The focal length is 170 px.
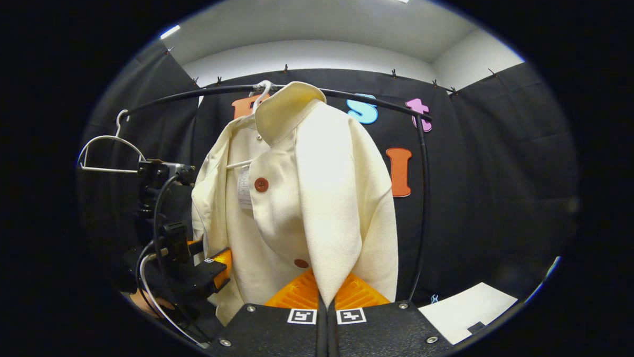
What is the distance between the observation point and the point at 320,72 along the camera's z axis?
1007 mm

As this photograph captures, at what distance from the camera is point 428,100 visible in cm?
95.6

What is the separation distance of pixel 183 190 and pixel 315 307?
3.821 ft

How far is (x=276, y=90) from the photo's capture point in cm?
33.0

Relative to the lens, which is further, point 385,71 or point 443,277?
point 385,71

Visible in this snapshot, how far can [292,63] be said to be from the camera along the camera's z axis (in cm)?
107.1

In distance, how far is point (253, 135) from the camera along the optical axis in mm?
312

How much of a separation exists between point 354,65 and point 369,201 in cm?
147.8

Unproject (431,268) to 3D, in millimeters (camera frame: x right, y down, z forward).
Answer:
(822, 726, 837)

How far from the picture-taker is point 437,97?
95.0 cm

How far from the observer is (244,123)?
317 mm

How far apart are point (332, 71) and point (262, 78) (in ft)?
1.682

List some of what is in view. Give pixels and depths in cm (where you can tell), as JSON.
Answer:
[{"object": "cream shirt", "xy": [301, 203]}, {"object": "black rail", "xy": [354, 96], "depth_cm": 37.4}]

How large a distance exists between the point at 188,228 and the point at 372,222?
3.870 feet

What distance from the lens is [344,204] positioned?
0.425 ft

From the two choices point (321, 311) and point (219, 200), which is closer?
point (321, 311)

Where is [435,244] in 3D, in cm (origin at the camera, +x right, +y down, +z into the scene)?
(79.9, 49.6, 85.3)
